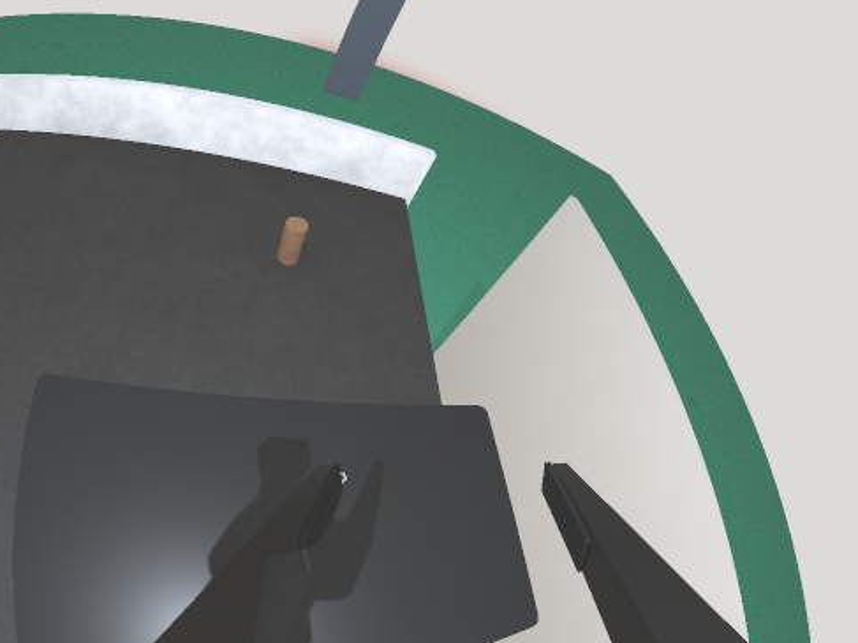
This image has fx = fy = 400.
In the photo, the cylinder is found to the left of the gripper.
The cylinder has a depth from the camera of forty-five centimetres.
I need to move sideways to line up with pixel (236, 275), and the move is twenty-four centimetres to the left.
